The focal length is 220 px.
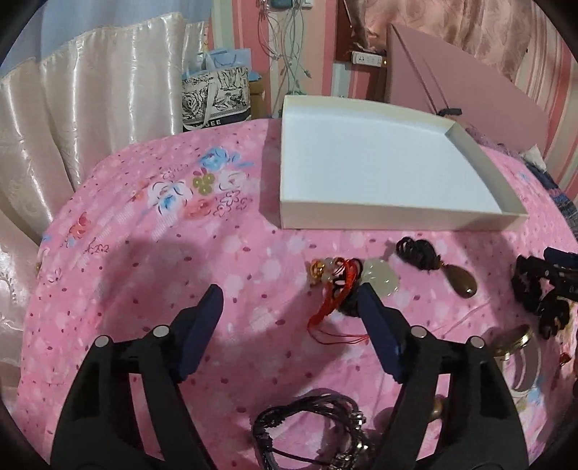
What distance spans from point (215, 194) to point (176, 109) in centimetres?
35.6

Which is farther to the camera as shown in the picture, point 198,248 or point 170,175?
point 170,175

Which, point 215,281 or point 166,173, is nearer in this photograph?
point 215,281

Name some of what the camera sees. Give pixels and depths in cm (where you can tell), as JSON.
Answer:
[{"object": "knotted black cord", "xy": [415, 253]}, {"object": "pale jade pendant", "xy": [383, 276], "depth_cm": 15.3}, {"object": "dark multi-strand bracelet", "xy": [310, 430]}, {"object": "open white box", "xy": [361, 217], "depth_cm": 17.4}, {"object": "pink lid", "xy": [469, 79]}, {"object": "gold bead", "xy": [317, 269], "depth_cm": 15.6}]

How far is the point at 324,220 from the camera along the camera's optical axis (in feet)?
0.584

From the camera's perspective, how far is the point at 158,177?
0.732 ft

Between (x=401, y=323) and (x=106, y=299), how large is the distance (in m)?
0.200

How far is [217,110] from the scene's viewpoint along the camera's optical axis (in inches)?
21.72

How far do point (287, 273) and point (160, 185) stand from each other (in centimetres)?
16.7

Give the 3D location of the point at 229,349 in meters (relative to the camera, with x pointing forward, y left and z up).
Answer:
(0.125, 0.038, -0.076)

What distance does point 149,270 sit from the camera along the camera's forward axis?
0.151 m

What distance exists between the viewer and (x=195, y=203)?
0.199 metres

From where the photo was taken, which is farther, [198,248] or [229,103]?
[229,103]

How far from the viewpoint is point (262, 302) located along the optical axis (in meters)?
0.148

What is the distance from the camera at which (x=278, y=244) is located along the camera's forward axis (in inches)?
7.01

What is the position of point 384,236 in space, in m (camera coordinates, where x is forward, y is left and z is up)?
(0.185, -0.085, -0.005)

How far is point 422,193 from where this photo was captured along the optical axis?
0.219 meters

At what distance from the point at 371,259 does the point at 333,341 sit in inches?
2.65
